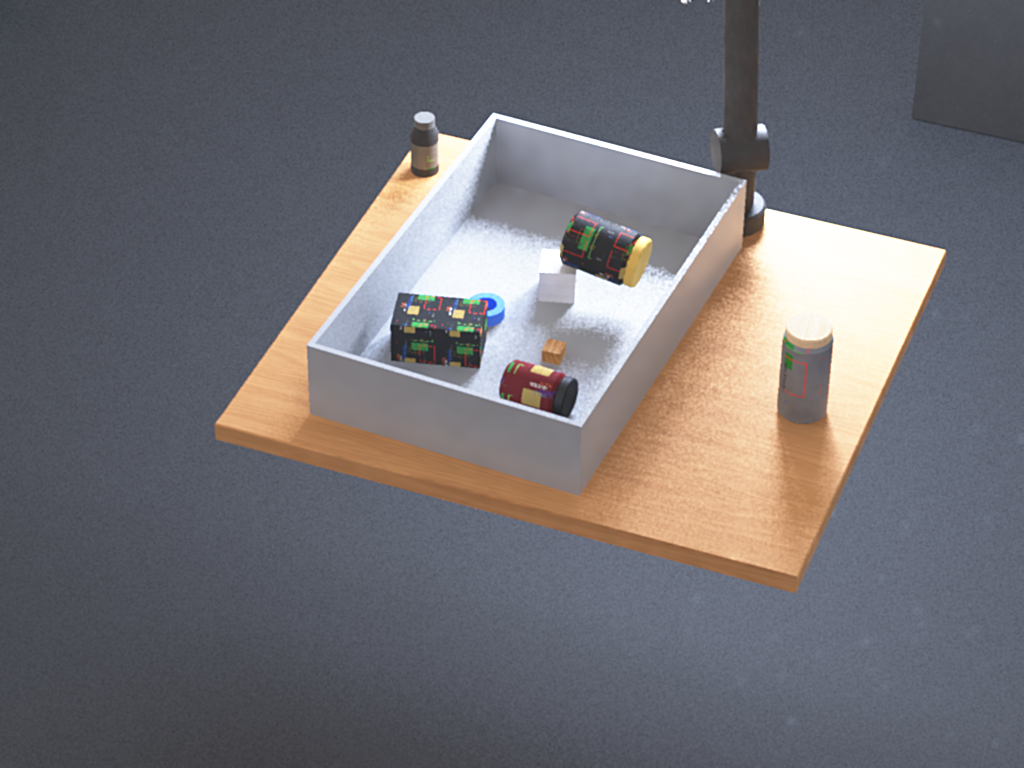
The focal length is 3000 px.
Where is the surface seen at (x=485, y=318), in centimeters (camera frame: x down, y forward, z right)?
(-9.1, 417.1, -3.7)

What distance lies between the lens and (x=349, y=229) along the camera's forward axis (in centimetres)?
563.0

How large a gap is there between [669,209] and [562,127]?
1.528m

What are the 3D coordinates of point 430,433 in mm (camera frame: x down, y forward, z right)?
(66, 4012, -109)

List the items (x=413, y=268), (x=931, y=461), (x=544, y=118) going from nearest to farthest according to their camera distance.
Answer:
(x=413, y=268) < (x=931, y=461) < (x=544, y=118)

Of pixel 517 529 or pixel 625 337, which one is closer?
pixel 625 337

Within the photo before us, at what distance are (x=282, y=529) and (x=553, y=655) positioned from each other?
21.05 inches

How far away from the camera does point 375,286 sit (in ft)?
13.657

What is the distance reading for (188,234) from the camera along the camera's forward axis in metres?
5.614

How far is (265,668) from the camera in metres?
4.739

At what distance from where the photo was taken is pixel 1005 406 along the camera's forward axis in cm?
524.7

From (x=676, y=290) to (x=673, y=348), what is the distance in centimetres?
10.3

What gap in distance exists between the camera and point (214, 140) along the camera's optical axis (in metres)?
5.849

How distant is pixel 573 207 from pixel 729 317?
336 mm

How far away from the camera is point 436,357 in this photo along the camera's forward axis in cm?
415.7

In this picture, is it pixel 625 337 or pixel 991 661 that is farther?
pixel 991 661

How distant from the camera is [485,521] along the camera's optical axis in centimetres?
500.8
